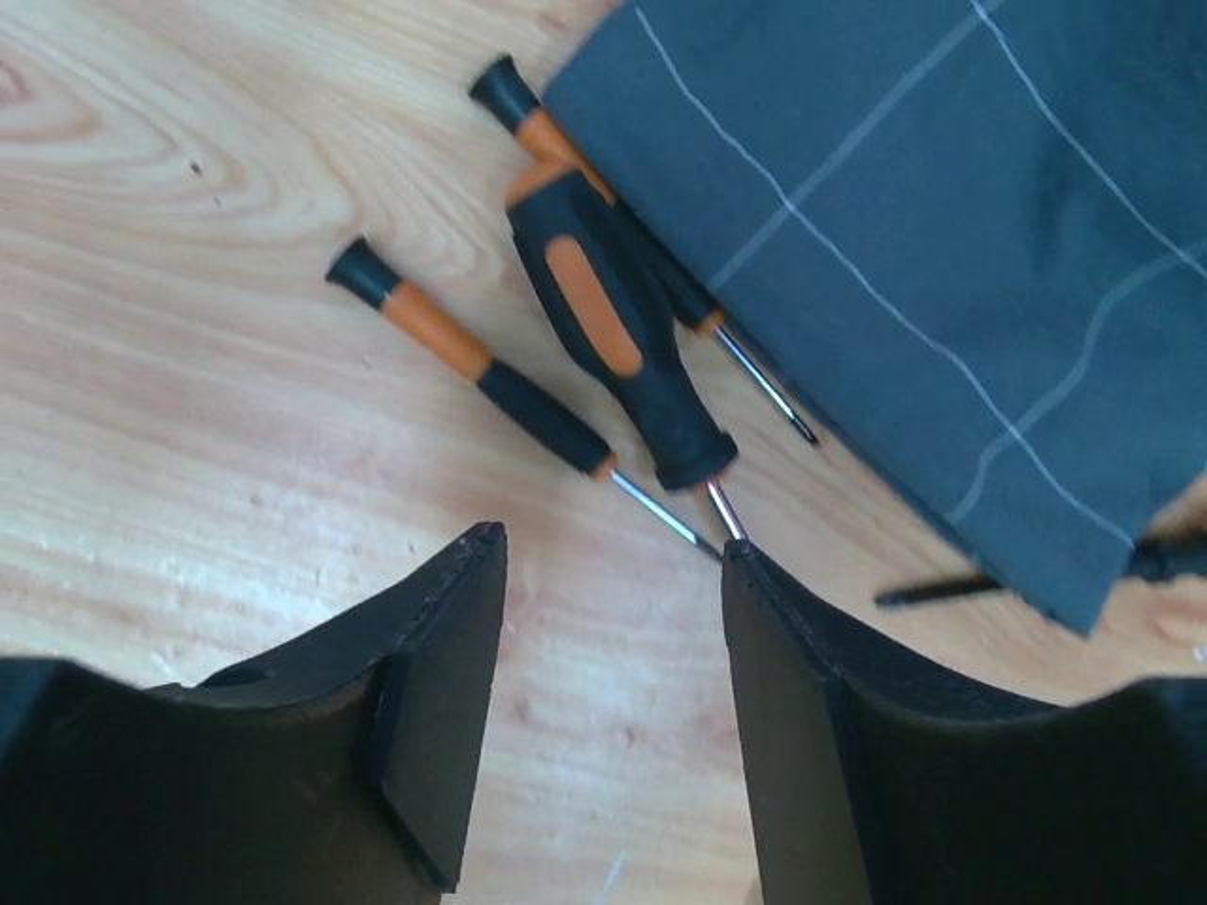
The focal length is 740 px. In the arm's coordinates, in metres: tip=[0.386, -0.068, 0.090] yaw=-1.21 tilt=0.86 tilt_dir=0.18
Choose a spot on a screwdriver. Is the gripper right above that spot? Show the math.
Screwdriver: at (359, 268)
Going straight down, the gripper lands at: (563, 511)
Offset right in the picture ~ -0.058 m
Offset up in the picture ~ 0.066 m
Picture right, in the arm's axes = (cos(yaw), sin(yaw)) = (cos(-1.21), sin(-1.21)) = (0.353, -0.936)
Picture up, in the arm's axes = (-sin(yaw), cos(yaw)) = (0.936, 0.353)
Move = offset right * picture right + offset up * picture up = -0.058 * (0.353, -0.936) + 0.066 * (0.936, 0.353) = (0.041, 0.078) m
New position = tip + move = (0.386, -0.068) + (0.041, 0.078) = (0.427, 0.010) m
Distance to move = sqrt(0.041**2 + 0.078**2) = 0.088 m
Lined up (within 0.02 m)? 0.088 >= 0.02, so no
